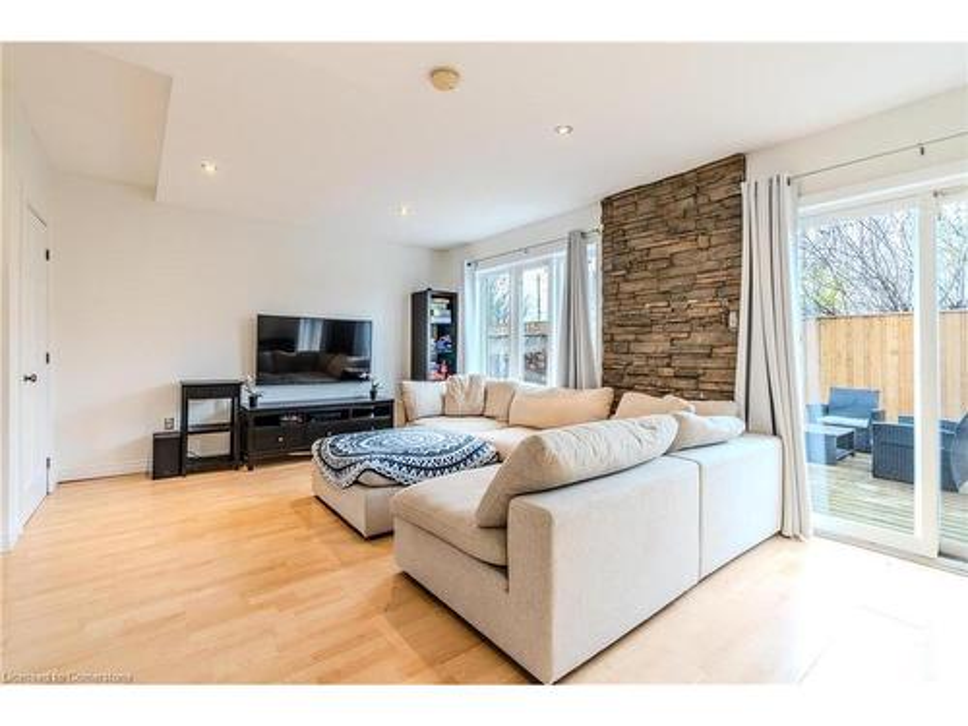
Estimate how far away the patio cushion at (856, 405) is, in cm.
273.0
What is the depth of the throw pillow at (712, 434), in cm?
227.7
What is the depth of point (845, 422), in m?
2.77
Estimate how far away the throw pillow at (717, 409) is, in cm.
285.9
